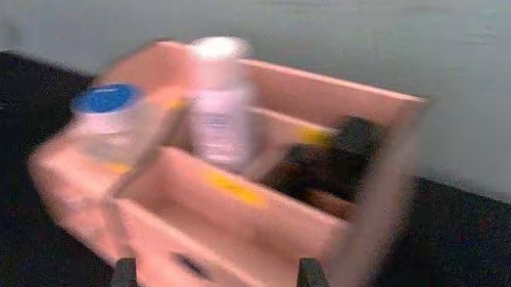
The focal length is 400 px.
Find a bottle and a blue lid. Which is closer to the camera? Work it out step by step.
Bottle: pixel (223, 94), depth ≈ 27.7 cm
Blue lid: pixel (113, 97), depth ≈ 33.3 cm
Depths: 27.7 < 33.3
Closer: bottle
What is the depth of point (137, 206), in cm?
30.2
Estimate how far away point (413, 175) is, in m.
0.430
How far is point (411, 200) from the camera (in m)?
0.385
